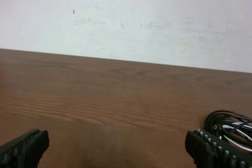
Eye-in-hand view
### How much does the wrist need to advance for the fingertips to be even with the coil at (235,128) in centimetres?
17.0 centimeters.

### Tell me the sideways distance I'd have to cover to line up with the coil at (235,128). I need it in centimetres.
Right by 24.6 centimeters.

